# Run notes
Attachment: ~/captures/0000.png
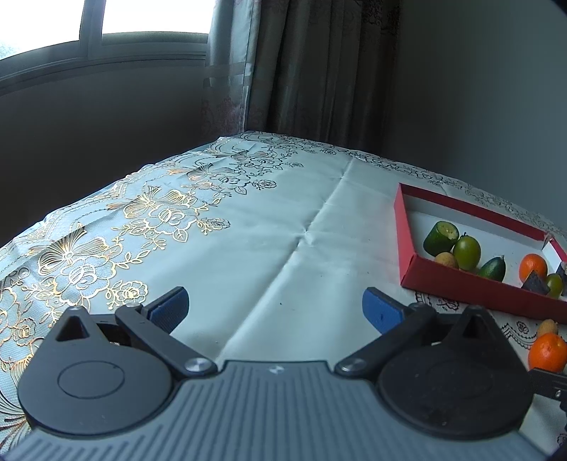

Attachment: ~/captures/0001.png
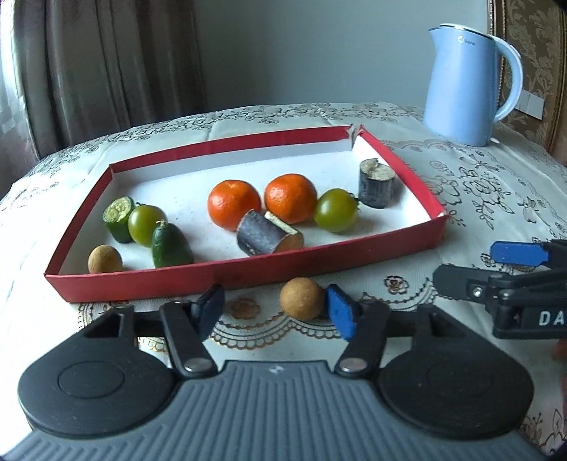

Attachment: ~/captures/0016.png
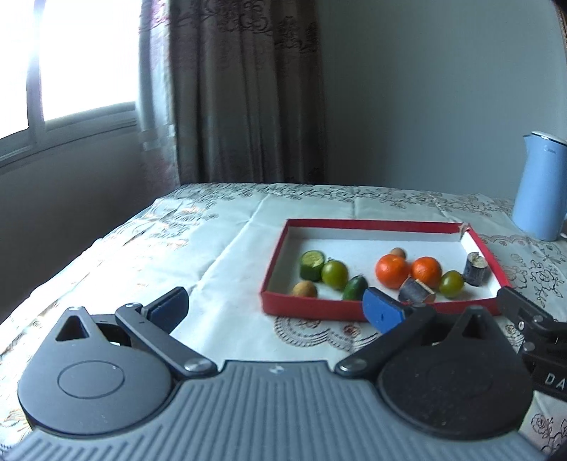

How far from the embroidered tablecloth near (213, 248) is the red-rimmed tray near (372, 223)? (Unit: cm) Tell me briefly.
Close to 26.2 centimetres.
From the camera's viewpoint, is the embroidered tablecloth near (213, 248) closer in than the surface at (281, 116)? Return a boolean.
True
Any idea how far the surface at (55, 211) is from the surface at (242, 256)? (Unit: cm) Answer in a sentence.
I'd say 69.2 centimetres.
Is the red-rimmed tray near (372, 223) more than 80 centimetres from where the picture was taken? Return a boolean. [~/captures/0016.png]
False
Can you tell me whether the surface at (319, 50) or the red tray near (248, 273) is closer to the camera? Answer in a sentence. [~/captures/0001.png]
The red tray near (248, 273) is closest.
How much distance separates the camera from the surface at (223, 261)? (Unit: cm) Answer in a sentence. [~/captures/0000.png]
That's 21.7 centimetres.
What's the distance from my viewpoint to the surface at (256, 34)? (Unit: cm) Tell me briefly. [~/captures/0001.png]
90.5 centimetres.
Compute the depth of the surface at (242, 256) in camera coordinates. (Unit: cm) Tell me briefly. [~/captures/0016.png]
Roughly 39.3 centimetres.
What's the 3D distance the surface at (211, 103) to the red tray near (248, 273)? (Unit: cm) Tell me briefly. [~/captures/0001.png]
Roughly 121.8 centimetres.
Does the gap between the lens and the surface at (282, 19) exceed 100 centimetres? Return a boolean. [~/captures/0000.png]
False
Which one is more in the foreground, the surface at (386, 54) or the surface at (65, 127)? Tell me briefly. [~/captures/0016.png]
The surface at (65, 127).
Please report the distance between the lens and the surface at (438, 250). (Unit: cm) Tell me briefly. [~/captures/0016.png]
Around 36.7 centimetres.
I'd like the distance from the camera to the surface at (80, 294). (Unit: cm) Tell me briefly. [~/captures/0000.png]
15.5 centimetres.
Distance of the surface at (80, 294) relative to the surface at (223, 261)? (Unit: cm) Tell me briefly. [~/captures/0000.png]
12.4 centimetres
